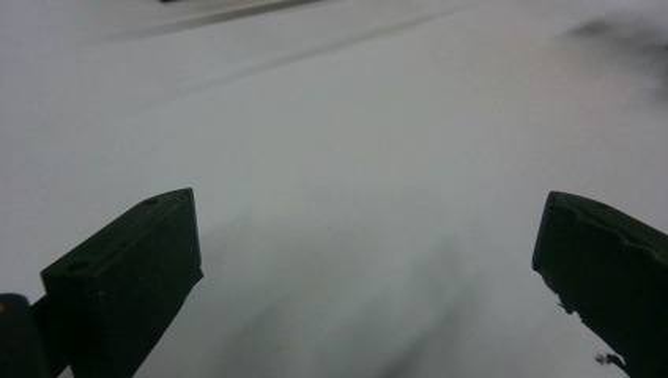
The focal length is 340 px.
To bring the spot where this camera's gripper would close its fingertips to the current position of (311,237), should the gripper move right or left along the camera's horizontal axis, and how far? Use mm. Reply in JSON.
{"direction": "left", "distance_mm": 19}

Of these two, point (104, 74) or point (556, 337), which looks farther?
point (104, 74)

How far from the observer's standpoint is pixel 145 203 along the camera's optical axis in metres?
0.080

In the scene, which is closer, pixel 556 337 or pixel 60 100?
pixel 556 337

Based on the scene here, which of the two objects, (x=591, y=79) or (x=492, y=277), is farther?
(x=591, y=79)

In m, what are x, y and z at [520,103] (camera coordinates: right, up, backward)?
(0.128, 0.059, -0.234)

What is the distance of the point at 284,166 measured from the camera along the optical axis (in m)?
0.169

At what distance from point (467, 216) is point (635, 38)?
0.329m

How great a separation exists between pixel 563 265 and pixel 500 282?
0.071m

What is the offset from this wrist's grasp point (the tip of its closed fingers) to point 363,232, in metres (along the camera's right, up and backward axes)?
(0.003, -0.012, -0.038)

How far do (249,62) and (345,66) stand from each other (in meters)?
0.064

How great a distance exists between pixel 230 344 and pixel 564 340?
0.413 feet

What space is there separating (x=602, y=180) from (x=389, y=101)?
13.1 cm

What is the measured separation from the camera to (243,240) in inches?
5.54

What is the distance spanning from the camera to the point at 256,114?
190 millimetres

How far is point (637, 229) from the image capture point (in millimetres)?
67

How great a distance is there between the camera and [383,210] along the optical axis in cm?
16.0

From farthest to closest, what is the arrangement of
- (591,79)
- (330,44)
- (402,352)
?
(591,79) > (330,44) > (402,352)

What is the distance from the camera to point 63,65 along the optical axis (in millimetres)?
196

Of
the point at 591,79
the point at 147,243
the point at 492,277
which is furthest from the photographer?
the point at 591,79

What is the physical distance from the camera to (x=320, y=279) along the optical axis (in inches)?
5.29

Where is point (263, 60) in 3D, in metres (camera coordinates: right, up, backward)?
(-0.046, 0.085, -0.225)

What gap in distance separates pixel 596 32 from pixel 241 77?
0.348 m

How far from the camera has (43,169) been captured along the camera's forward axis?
14.9 cm

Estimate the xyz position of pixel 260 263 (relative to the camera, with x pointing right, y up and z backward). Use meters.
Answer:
(-0.029, -0.029, -0.135)

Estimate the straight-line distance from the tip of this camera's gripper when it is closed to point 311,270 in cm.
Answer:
3.9

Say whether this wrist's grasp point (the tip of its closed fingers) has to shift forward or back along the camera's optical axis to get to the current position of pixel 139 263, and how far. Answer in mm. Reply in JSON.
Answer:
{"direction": "back", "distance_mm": 47}
